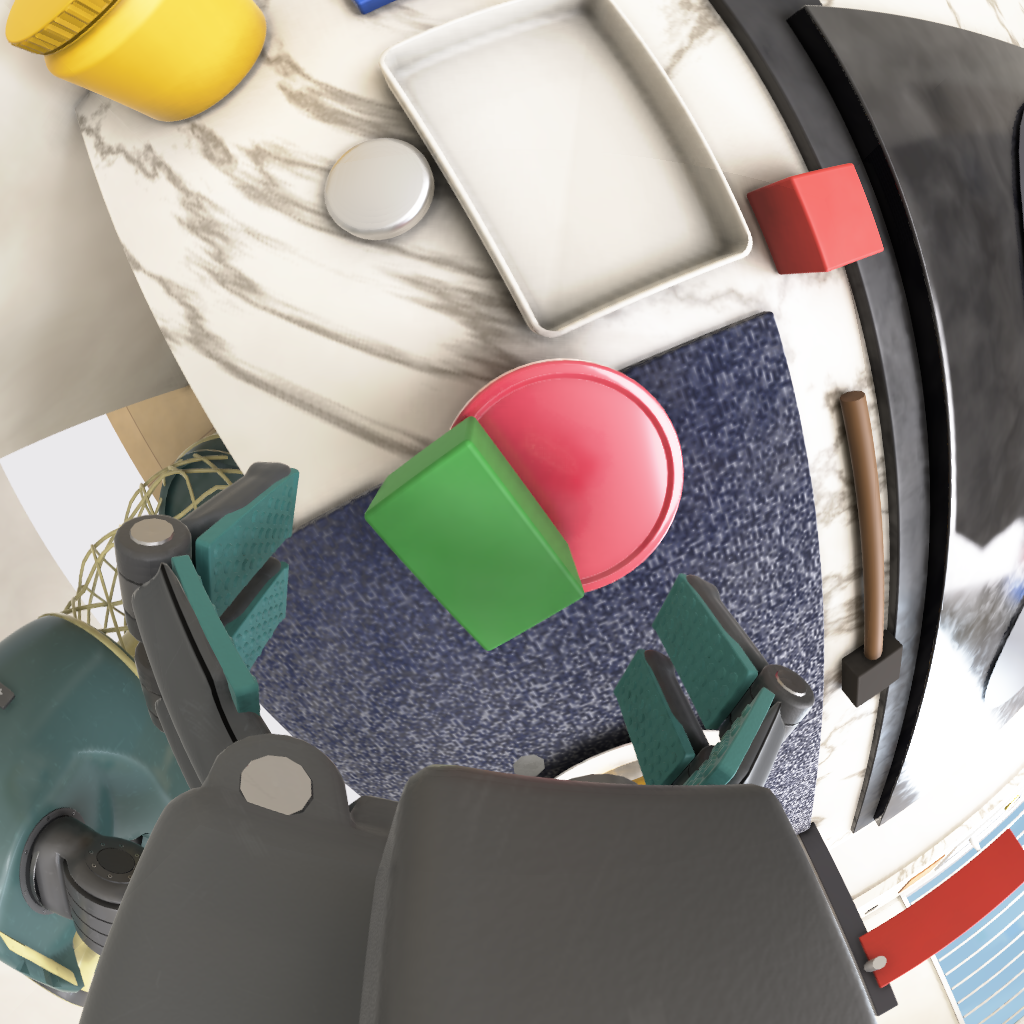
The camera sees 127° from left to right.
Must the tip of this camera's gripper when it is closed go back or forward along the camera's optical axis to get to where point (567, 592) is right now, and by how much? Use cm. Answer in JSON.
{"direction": "forward", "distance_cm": 2.6}

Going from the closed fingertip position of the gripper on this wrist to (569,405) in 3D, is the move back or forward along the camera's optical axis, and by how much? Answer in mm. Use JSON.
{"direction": "forward", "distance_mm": 42}

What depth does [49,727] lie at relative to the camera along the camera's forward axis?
298 mm

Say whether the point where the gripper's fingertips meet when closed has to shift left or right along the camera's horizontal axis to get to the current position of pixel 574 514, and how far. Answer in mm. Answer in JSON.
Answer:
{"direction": "right", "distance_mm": 37}

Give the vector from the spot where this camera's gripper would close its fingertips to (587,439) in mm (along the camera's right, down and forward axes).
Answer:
(41, -54, 48)

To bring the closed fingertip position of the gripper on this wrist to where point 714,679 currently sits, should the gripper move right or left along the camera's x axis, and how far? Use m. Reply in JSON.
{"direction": "right", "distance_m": 0.061}

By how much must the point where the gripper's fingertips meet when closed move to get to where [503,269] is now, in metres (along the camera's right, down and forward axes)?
(0.007, -0.130, 0.047)

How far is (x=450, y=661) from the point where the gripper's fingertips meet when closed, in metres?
0.17

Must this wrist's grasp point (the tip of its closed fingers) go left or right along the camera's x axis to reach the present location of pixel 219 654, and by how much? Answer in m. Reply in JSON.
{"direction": "left", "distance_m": 0.030}

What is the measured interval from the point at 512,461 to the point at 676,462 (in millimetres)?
69

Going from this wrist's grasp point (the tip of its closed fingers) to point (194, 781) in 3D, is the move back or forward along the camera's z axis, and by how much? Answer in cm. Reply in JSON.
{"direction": "back", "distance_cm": 7.1}

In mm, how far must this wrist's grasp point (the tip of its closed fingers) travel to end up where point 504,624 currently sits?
35

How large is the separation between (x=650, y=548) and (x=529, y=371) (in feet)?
0.31

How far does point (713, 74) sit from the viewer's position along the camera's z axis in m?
0.16

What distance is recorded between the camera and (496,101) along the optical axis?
0.17 meters

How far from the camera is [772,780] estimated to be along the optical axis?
0.38 metres

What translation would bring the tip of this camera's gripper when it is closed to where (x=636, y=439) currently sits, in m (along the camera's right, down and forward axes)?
(0.061, -0.055, 0.049)

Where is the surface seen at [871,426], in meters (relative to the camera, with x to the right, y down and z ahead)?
(0.243, -0.058, 0.244)

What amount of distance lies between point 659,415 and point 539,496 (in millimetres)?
59

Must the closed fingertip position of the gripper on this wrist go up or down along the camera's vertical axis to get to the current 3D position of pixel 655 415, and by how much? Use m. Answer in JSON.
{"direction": "up", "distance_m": 0.064}
